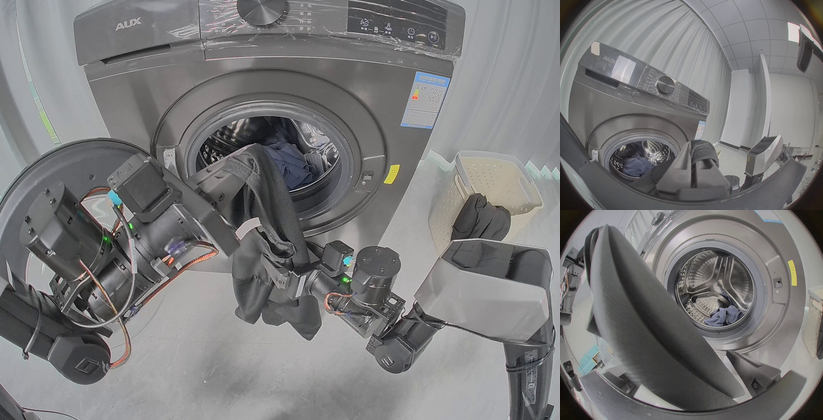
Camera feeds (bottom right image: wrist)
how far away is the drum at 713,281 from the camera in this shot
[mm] Approximately 399 mm.
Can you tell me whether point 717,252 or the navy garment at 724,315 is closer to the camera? Point 717,252, I think.
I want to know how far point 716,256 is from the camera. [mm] The camera is 337 mm from point 716,256.
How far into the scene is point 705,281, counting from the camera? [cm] The depth is 43.8 cm.
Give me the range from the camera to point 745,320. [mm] 204 mm.
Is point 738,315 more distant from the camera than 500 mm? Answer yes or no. No.
